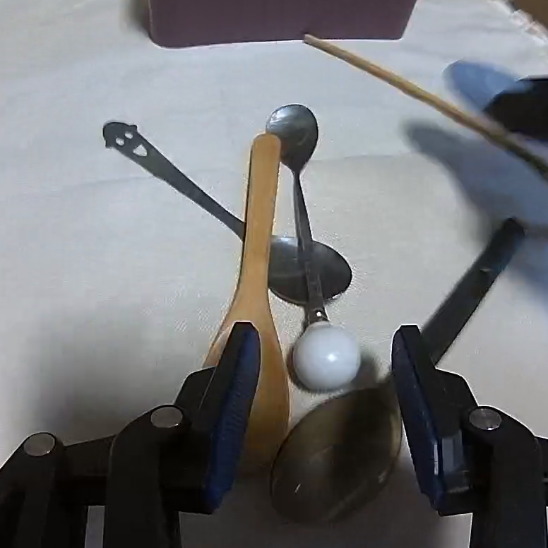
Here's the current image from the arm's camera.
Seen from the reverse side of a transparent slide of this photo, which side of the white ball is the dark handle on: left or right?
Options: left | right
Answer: left
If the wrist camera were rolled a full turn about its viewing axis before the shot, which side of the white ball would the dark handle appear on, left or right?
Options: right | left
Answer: right
